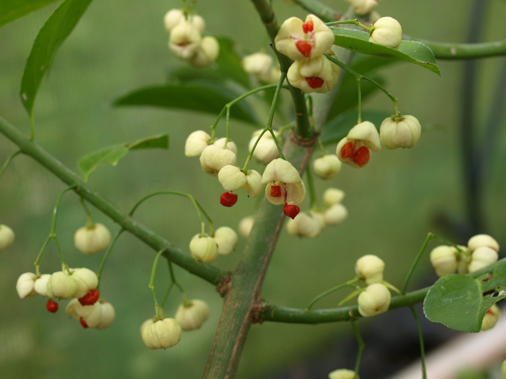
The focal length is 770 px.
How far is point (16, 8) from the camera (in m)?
0.160
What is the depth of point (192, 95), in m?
0.222
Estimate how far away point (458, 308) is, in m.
0.150
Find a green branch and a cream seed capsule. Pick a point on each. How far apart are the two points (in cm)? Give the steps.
Green branch: at (348, 310), depth ≈ 16.5 cm
Cream seed capsule: at (303, 38), depth ≈ 12.6 cm
Difference across the image ≈ 5.2 cm
Depth difference = 16.5 − 12.6 = 3.9 cm
Distance = √(difference across the image² + depth difference²) = √(5.2² + 3.9²) = 6.5 cm
